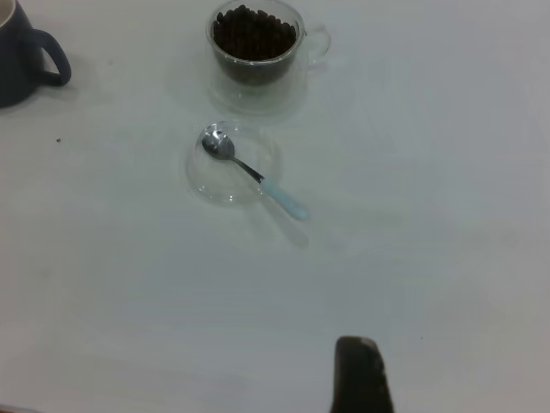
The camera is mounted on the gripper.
Estimate the distance between the camera and the spot at [63, 243]. (Unit: cm)
Approximately 51.0 cm

Could you estimate how far the cup lid located at [229, 167] is from the camera? (Unit: cm)
Approximately 55.9 cm

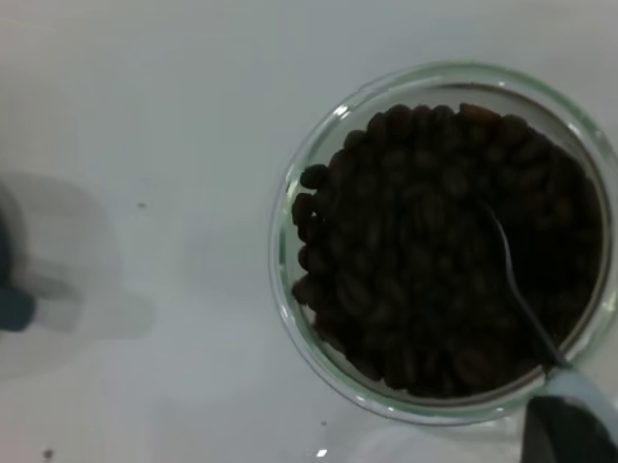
Estimate the distance between the camera and the spot at [234, 134]. (Unit: cm)
Approximately 30.6 cm

Could you estimate how far the beans located at [410, 247] is from the camera? (Unit: cm)
Approximately 19.9 cm

